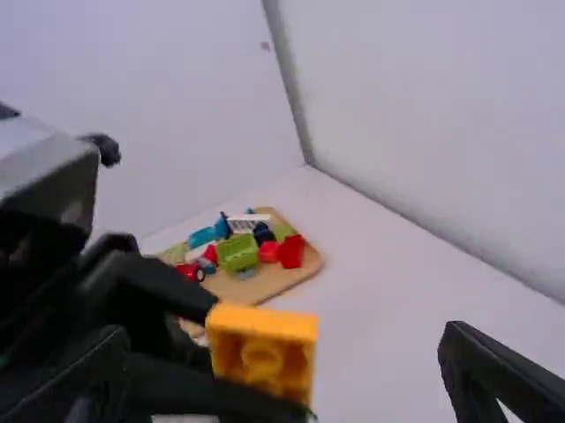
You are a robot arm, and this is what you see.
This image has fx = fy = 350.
the block located at column 263, row 353 z distance from camera = 0.106 m.
depth diff pixel column 338, row 66 - pixel column 378, row 287 = 0.156 m.
true distance the block located at column 263, row 353 to pixel column 199, row 364 = 0.068 m.
pixel column 61, row 115 depth value = 0.677 m.
d(pixel column 378, row 287, pixel column 327, row 203) = 0.276 m.
pixel column 528, row 77 → pixel column 338, row 66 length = 0.360 m.
range pixel column 380, row 223 to pixel column 61, row 115 = 0.650 m.
